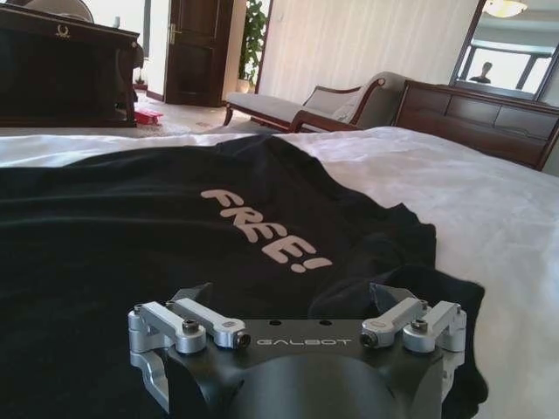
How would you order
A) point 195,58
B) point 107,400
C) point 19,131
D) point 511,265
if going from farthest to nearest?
point 195,58 → point 19,131 → point 511,265 → point 107,400

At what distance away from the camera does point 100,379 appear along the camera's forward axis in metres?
0.19

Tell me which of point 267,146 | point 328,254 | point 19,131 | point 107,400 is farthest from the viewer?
point 19,131

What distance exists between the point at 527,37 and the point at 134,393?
11.505 feet

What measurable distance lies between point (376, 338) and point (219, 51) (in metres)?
5.37

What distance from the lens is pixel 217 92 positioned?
5.10m

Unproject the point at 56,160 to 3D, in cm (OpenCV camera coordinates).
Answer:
(-30.0, -7.1, 46.3)

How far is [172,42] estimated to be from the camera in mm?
4373

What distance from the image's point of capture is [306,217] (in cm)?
42.3

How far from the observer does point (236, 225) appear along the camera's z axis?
14.43 inches

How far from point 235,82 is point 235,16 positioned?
902 mm

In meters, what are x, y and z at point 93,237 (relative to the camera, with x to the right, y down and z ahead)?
(-0.156, 0.022, 0.291)

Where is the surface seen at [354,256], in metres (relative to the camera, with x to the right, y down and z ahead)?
(0.083, 0.047, 0.362)

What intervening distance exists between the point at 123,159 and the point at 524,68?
10.847ft

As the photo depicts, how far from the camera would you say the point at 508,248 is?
0.47m

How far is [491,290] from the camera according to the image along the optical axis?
0.37 m

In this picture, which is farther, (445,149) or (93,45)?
(93,45)

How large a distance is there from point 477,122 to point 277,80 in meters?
2.54

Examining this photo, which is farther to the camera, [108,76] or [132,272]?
[108,76]

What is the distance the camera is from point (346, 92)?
3622 mm

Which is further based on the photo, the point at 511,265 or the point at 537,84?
the point at 537,84

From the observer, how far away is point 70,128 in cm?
274.8

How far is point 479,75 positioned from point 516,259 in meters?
3.08
